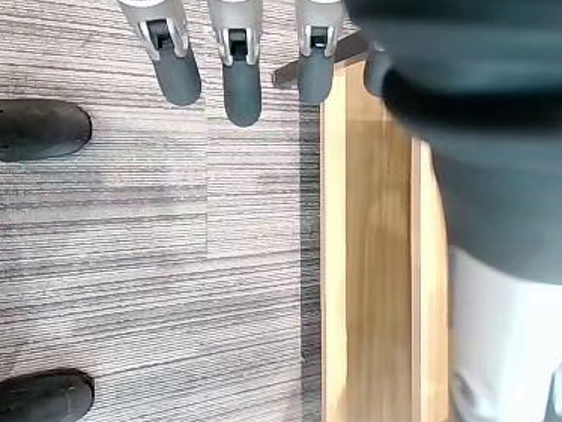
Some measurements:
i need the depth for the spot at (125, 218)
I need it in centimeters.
The camera is 53.4 cm from the spot at (125, 218).

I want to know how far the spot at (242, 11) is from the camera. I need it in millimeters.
101 mm.

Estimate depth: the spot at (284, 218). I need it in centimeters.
The depth is 62.4 cm.

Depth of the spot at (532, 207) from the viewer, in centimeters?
About 5.4 cm from the camera.

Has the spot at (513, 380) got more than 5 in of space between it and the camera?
No

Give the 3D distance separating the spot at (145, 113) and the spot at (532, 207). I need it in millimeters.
523 mm or so.

